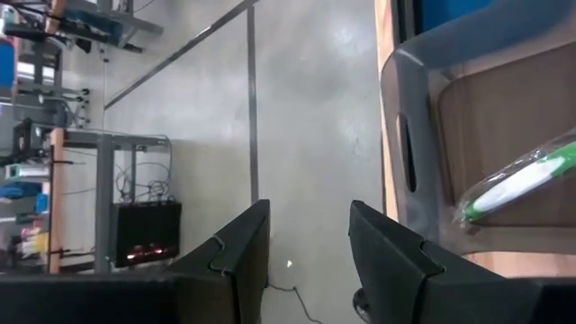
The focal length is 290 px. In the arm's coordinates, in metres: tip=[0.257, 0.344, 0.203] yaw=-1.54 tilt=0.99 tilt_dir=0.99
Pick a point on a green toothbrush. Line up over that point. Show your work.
Green toothbrush: at (513, 184)
Spot straight below the gripper: (487, 211)
Error right in the picture ≈ 0.019 m
Error up in the picture ≈ 0.019 m
Picture right, in the arm's axes = (cos(yaw), sin(yaw)) = (cos(-1.54), sin(-1.54)) = (0.031, -1.000)
Picture up, in the arm's axes = (-sin(yaw), cos(yaw)) = (1.000, 0.031)
Move = error right · picture right + error up · picture up = 0.019 · (0.031, -1.000) + 0.019 · (1.000, 0.031) = (0.020, -0.018) m
Target = tip + move = (0.257, 0.344) + (0.020, -0.018) = (0.277, 0.326) m
Length of the move = √(0.020² + (-0.018)²) = 0.027 m
Lined up before moving (within 0.02 m)? 0.027 ≥ 0.02, so no
